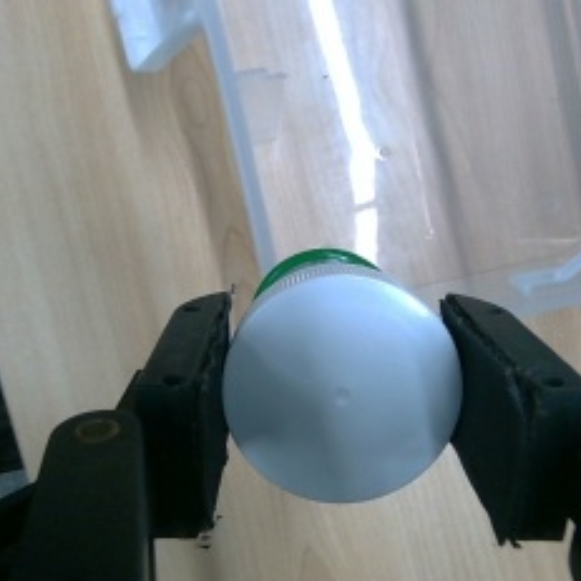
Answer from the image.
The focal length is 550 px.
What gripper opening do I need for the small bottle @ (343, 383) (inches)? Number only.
1.6
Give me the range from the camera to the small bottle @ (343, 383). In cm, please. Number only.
8.8
